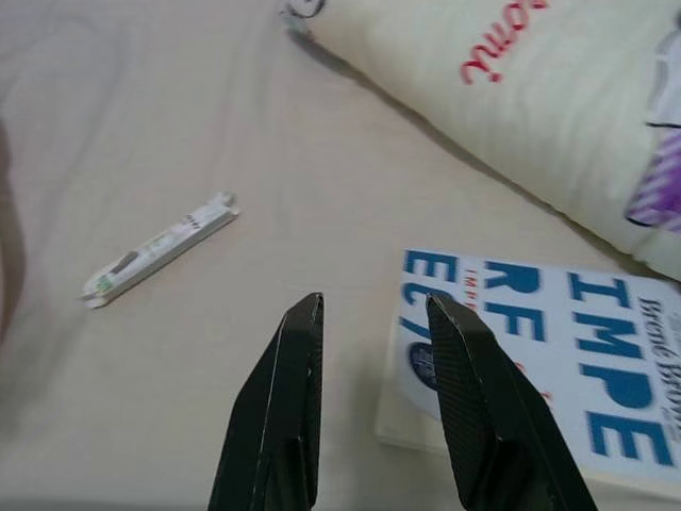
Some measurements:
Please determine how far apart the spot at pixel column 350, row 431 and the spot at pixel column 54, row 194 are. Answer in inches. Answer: 14.5in.
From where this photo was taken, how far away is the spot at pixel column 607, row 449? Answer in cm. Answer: 25.1cm.
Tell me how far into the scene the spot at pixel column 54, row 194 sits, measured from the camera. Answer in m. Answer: 0.429m.
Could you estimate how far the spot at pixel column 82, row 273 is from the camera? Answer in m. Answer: 0.382m.
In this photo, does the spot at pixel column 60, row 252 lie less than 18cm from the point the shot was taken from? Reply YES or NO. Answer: NO.
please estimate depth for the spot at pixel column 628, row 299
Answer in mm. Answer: 303mm.
